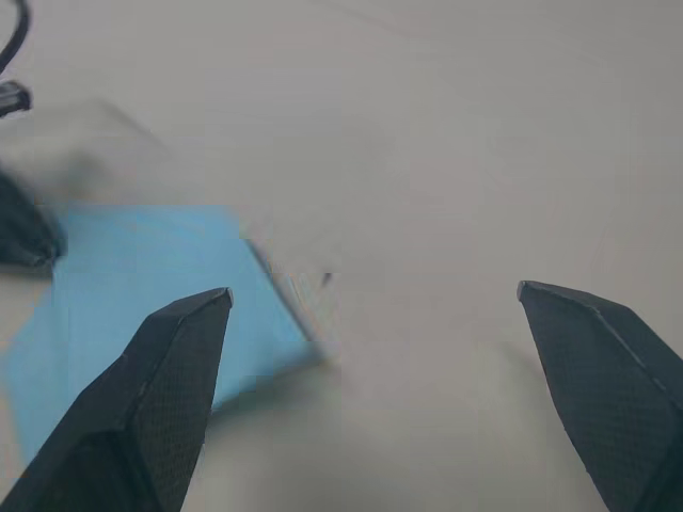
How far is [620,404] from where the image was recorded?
6.7 cm

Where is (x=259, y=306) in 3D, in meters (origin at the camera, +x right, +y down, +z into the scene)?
(-0.030, 0.019, 0.154)

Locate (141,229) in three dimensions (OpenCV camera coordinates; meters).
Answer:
(-0.089, -0.011, 0.185)

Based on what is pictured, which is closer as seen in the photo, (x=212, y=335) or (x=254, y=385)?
(x=212, y=335)

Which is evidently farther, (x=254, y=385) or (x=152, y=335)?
(x=254, y=385)

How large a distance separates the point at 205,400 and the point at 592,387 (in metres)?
0.07

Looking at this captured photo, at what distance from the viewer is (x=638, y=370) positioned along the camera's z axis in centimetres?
6.3

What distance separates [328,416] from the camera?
0.12 metres

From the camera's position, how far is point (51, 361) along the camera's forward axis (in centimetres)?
14.5

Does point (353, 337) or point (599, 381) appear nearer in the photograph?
point (599, 381)

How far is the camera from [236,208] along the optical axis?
0.629 feet

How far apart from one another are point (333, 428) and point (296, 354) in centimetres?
2.9

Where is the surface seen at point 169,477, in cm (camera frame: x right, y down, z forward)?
(-2.7, 3.5, 6.6)

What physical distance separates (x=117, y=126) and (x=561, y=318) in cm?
25.7

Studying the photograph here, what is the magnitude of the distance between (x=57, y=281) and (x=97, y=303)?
0.03 m

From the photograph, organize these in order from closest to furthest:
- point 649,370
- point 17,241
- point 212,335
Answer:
point 649,370 → point 212,335 → point 17,241

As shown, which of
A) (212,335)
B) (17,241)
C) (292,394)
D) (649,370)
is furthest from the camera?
(17,241)

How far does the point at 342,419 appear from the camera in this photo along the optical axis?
0.12 m

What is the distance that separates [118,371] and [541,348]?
0.08 metres

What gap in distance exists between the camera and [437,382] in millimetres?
130

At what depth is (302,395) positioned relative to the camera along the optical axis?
0.424ft

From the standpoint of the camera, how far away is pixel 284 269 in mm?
166

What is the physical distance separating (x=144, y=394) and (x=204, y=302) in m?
0.03
